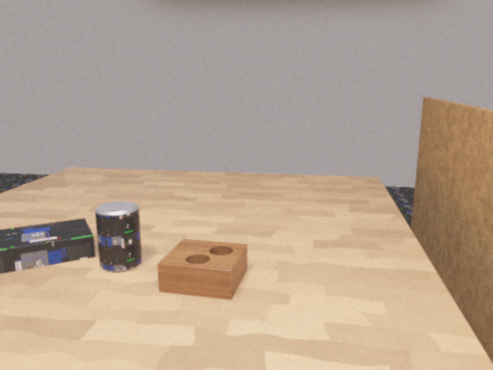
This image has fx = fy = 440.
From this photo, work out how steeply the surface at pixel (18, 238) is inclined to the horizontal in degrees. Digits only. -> 0
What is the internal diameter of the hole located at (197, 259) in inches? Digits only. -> 1.5
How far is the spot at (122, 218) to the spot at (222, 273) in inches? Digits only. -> 8.1
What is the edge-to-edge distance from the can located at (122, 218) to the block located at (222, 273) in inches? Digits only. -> 2.8
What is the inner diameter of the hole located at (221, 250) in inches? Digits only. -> 1.6
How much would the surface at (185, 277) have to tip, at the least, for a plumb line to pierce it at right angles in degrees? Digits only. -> 90
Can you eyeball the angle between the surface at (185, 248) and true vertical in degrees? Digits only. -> 90
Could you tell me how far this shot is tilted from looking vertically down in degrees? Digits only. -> 76
